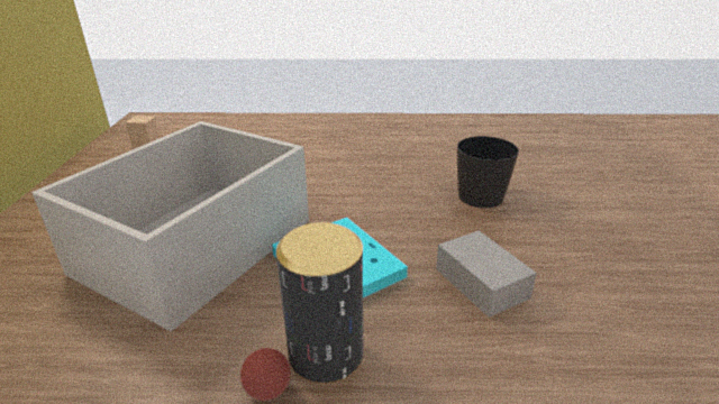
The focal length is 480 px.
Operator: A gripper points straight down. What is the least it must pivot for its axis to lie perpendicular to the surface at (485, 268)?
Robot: 0°
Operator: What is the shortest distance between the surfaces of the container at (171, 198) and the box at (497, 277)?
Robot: 0.18 m
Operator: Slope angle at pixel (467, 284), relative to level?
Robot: 90°
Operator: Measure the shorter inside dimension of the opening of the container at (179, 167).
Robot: 0.15 m
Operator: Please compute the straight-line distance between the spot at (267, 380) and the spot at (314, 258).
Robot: 0.10 m
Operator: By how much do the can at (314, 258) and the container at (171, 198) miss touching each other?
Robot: 0.11 m
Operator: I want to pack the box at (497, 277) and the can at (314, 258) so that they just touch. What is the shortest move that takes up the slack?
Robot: 0.12 m
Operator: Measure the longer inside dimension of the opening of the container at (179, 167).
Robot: 0.21 m
